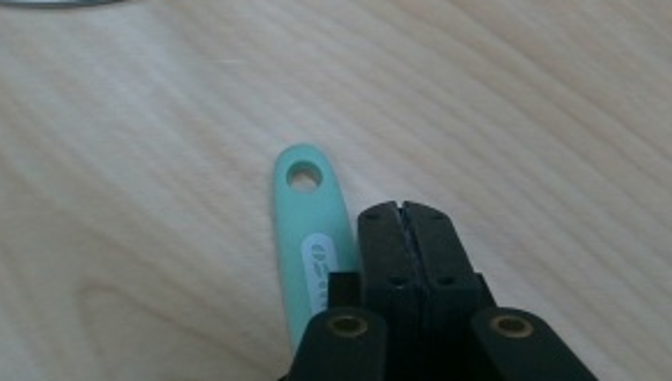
Out of point column 269, row 12 and the mint-green handle at column 315, row 238, the one further from the camera is point column 269, row 12.
The z-distance from the camera to point column 125, row 352 is 105 mm.
Looking at point column 197, row 354 and point column 178, row 68, the one further back is point column 178, row 68.
The photo places point column 12, row 206 at a depth of 114 mm.
The camera is separated from point column 26, row 111 by 121 mm.
From where the picture was taken, point column 144, row 111 is about 123 mm away.
The 3D distance between point column 125, row 352 and point column 269, row 12 comes to 90 mm.
